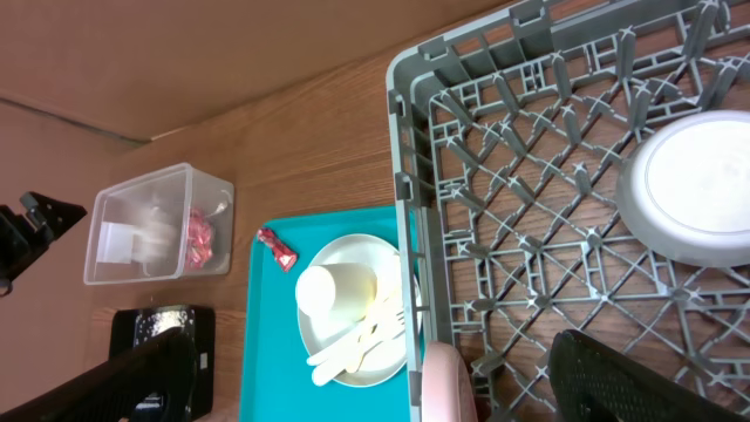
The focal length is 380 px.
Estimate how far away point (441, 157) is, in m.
0.468
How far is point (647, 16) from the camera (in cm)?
35.9
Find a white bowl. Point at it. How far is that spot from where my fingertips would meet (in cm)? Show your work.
Where the fingertips would meet: at (370, 349), depth ≈ 9.5 cm
White bowl: at (697, 189), depth ≈ 26.7 cm
Ahead = object depth - fingertip depth = 26.7 - 9.5 = 17.2 cm
Right of the fingertips ≈ 23.2 cm
Down from the fingertips ≈ -4.9 cm
Distance = sqrt(ahead^2 + right^2 + down^2) = sqrt(17.2^2 + 23.2^2 + (-4.9)^2) = 29.3 cm
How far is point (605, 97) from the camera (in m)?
0.377
